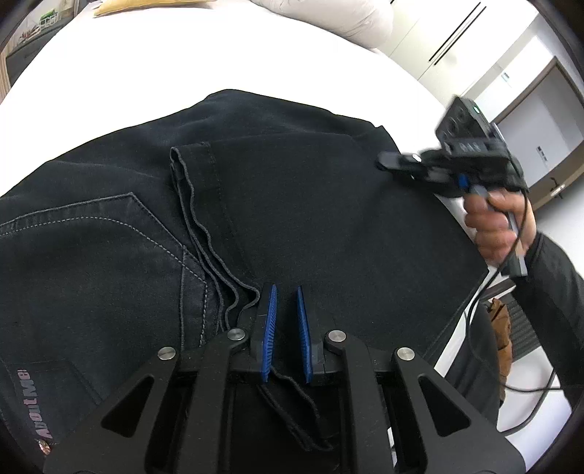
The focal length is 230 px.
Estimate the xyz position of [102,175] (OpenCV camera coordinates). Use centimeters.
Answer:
(-12.9, -4.3, 11.4)

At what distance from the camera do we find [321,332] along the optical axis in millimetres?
88

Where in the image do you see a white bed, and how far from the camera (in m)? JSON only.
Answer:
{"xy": [145, 73], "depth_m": 0.210}

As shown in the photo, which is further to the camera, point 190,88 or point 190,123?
point 190,88

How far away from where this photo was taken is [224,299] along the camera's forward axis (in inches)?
4.78

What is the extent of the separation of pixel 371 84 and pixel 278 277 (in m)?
0.59

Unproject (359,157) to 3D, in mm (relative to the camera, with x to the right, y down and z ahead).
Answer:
(72, -78, 203)

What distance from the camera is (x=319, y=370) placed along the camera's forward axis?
6.7cm

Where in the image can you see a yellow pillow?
(123,5)

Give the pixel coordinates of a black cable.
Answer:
[468, 328]

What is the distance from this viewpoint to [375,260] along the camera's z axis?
164 mm

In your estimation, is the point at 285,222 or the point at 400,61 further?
the point at 400,61

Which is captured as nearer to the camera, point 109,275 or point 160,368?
point 160,368

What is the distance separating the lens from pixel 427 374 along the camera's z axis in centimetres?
5.6

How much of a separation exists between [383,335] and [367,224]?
8.9 centimetres

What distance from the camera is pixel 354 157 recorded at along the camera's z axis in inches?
7.83

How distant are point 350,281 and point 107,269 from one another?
0.513 feet

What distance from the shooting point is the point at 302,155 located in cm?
17.6

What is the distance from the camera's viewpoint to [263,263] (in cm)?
13.8

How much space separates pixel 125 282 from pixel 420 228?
244 millimetres

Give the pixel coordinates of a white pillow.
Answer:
(328,18)
